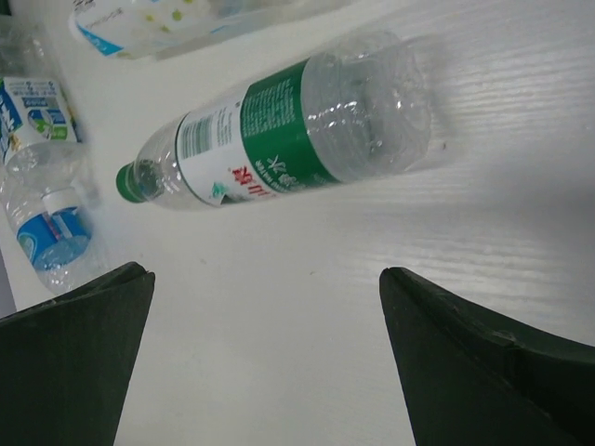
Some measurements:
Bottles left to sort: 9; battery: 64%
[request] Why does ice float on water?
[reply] Ice floats because it is less dense than liquid water.
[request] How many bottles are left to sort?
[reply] There are 9 bottles left to sort.
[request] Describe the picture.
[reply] Several clear plastic bottles with printed labels lie on a pale surface, with a gripper's two fingers in the foreground.
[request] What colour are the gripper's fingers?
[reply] Black
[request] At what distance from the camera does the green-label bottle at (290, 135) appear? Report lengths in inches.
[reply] 7.0 inches.
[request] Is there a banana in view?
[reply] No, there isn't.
